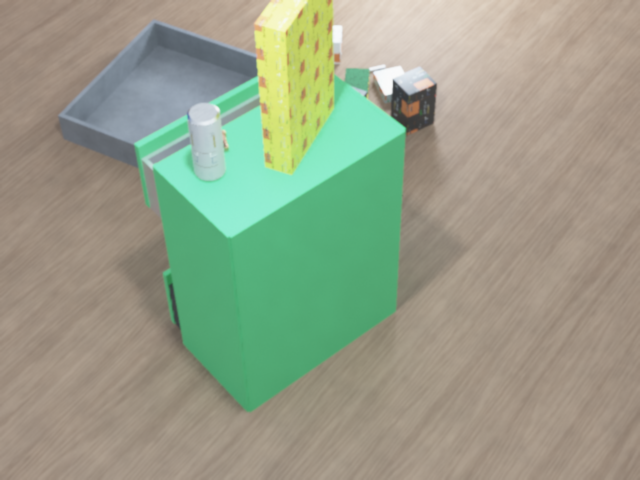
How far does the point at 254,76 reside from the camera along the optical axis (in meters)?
2.88

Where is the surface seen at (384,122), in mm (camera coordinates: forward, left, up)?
(2038, -113, 205)

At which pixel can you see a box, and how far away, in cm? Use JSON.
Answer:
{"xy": [294, 77], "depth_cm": 182.5}

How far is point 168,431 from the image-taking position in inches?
87.61

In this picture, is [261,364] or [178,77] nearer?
[261,364]

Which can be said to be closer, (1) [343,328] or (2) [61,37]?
(1) [343,328]

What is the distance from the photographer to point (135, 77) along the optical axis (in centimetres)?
290.0

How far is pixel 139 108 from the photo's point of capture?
9.267 feet

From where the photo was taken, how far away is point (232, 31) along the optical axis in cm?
301.8

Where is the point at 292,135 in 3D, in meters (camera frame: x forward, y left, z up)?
(1.898, 0.045, 0.170)

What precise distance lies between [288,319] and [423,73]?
831 millimetres

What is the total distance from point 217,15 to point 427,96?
0.69m

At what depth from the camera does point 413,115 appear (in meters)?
2.71

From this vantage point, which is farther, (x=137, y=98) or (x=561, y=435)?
(x=137, y=98)

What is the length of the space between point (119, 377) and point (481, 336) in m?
0.73

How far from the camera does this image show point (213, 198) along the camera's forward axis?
1925mm

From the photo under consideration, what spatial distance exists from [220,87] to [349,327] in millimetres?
838

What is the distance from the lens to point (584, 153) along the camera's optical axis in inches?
106.39
